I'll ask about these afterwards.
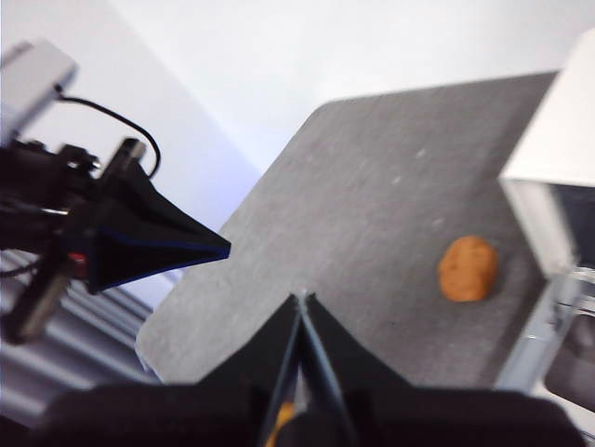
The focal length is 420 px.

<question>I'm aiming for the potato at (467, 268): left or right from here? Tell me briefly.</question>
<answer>Going by the photo, right.</answer>
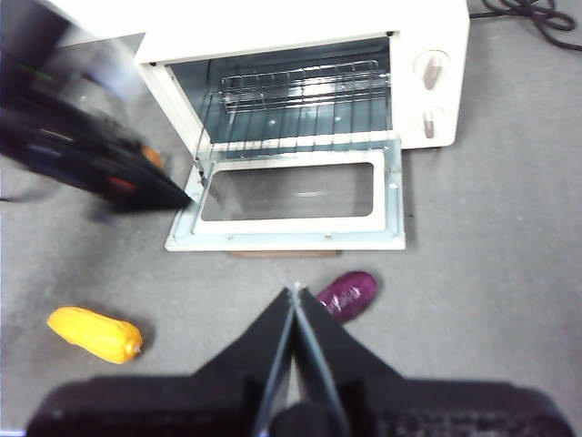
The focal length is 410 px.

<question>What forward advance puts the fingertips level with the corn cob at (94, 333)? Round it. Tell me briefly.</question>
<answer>Still 27 cm.</answer>
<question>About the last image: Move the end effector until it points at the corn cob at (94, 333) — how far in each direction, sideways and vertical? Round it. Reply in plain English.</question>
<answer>23 cm to the left and 22 cm down, then it's aligned.</answer>
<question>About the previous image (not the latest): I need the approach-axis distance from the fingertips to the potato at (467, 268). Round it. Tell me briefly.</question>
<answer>Around 33 cm to go.</answer>
